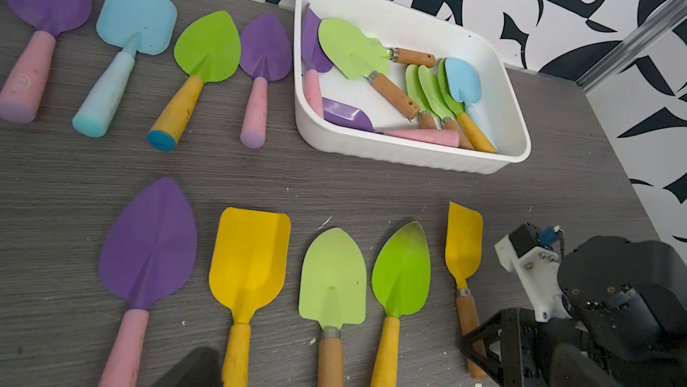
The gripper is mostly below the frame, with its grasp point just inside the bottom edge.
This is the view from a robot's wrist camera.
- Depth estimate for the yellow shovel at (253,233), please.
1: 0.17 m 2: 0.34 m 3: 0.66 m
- 2
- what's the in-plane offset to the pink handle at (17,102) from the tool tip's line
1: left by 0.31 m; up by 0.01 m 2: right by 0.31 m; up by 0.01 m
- 1
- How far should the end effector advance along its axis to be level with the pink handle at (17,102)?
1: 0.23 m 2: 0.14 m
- 1
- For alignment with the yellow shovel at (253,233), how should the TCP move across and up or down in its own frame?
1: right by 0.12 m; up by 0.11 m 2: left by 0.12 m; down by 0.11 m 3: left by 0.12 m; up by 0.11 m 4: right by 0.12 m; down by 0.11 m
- 2
